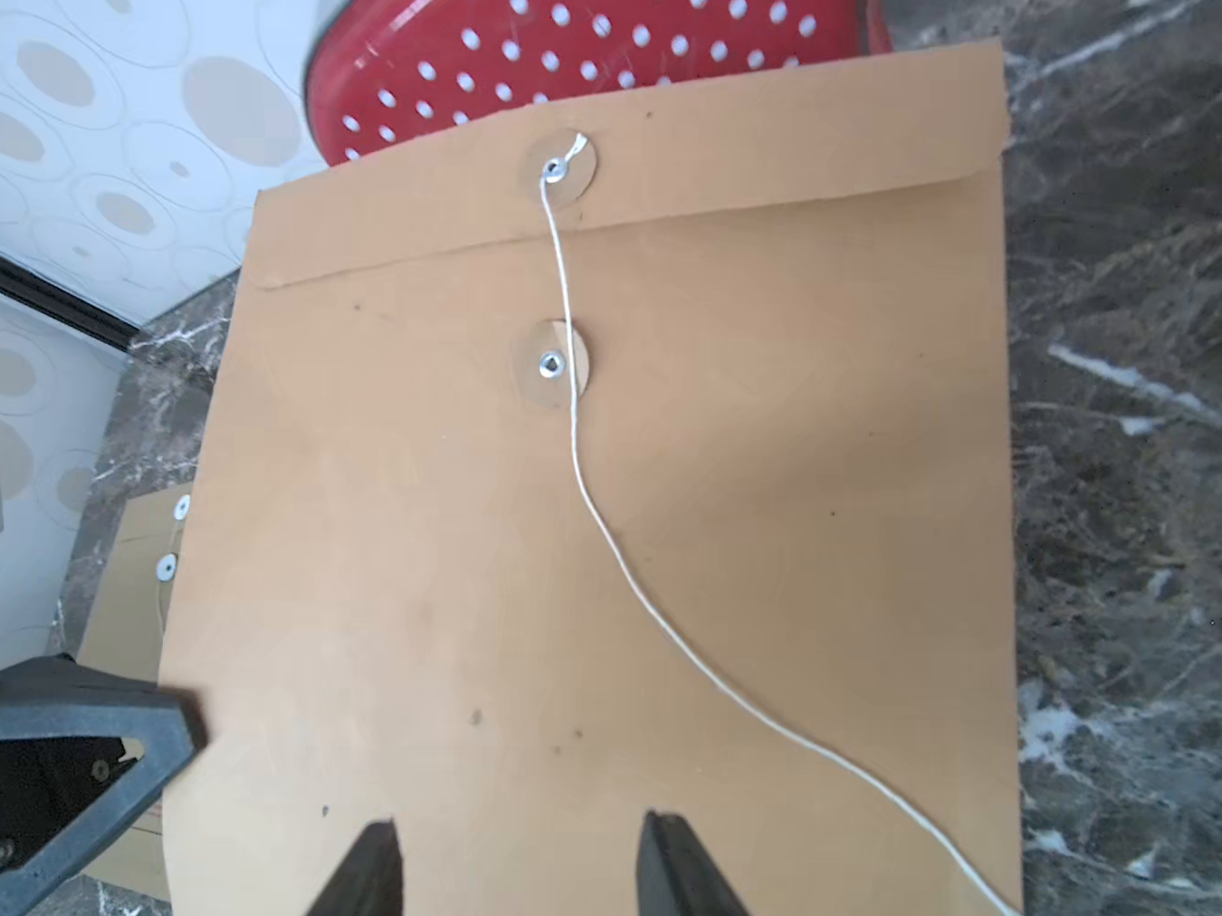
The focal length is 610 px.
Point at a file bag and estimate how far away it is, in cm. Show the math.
Position in the image: (596, 603)
Edges: (180, 564), (1013, 546)
Size in the image = √((1013 − 180)² + (564 − 546)²) = 833 px
Actual size ≈ 22.7 cm
Distance = focal length × actual size / size in the image = 610 × 22.7 / 833 = 16.6 cm
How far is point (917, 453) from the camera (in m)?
0.140
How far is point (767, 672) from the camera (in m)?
0.139
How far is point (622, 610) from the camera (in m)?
0.154
